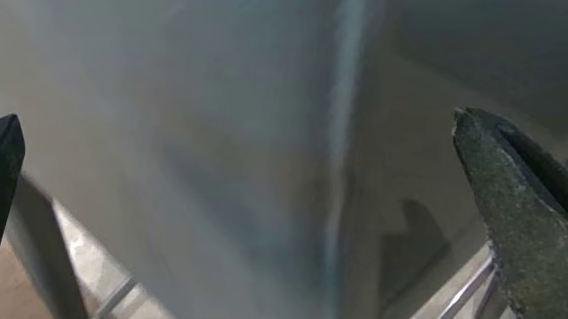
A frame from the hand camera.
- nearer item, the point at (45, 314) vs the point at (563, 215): the point at (563, 215)
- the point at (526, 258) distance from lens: 0.101m
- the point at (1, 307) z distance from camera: 0.830m
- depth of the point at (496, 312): 0.842m
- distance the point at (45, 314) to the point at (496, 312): 0.638m
